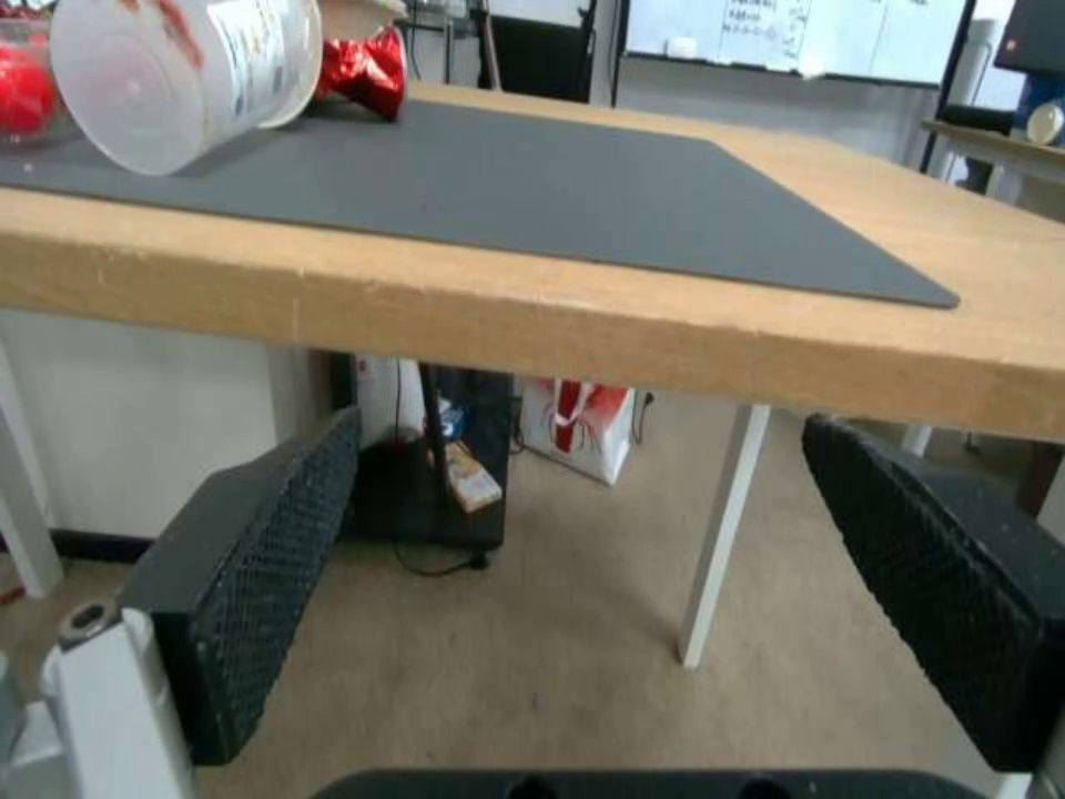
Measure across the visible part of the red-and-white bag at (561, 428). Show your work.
True size ≈ 32.9 cm
Edge pixels: (517, 422), (633, 439)
Size in the image = √((633 − 517)² + (439 − 422)²) = 117 px
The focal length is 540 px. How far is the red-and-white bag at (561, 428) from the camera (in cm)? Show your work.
Depth = focal length × true size / size in the image = 540 × 32.9 / 117 = 151.8 cm
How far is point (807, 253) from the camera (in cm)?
25.2
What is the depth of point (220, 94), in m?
0.230
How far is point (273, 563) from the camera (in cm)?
7.9
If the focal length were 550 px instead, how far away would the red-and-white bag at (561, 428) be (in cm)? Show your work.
Depth = focal length × true size / size in the image = 550 × 32.9 / 117 = 154.7 cm
